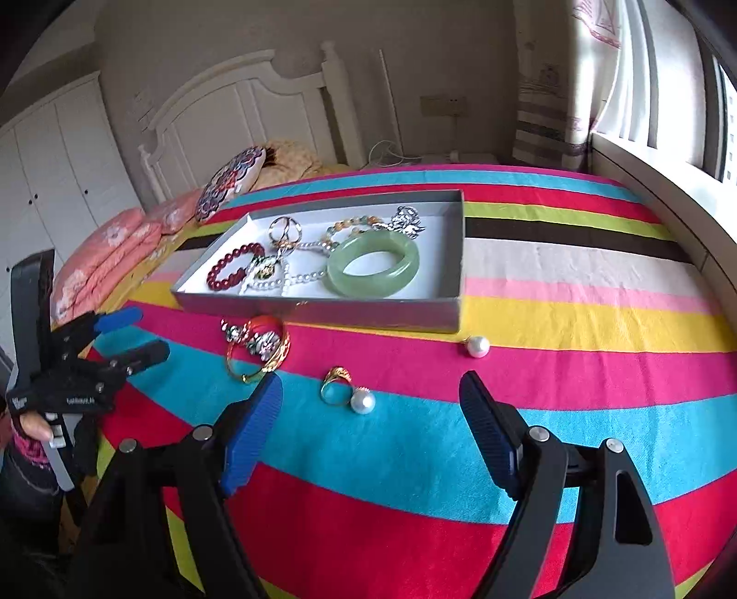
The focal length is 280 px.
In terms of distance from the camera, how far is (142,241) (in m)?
1.00

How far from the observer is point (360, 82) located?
86.2cm

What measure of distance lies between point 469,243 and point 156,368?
1.100 feet

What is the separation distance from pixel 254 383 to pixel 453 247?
7.99 inches

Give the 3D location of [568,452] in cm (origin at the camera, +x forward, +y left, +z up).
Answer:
(6.4, -6.2, -4.6)

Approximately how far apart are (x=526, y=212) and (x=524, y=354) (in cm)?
20.4

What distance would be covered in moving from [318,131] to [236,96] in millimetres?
470

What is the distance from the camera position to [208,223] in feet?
1.65

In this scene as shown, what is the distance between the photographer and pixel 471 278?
22.0 cm

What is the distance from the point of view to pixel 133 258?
957 mm

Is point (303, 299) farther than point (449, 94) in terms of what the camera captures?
No

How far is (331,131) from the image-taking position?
3.336 ft

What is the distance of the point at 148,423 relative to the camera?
6.77 inches

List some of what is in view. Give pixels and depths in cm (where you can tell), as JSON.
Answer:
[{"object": "green jade bangle", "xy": [373, 267]}, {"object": "brooch", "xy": [258, 353], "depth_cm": 19.3}, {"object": "loose pearl", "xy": [478, 347], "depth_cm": 16.1}, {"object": "shallow grey box", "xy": [323, 310], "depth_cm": 20.1}]

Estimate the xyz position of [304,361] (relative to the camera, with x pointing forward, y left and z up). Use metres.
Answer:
(0.194, 0.047, -0.040)

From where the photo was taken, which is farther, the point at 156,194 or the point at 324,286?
the point at 156,194

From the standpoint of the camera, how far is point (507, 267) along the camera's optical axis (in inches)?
8.71

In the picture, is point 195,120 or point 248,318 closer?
point 248,318
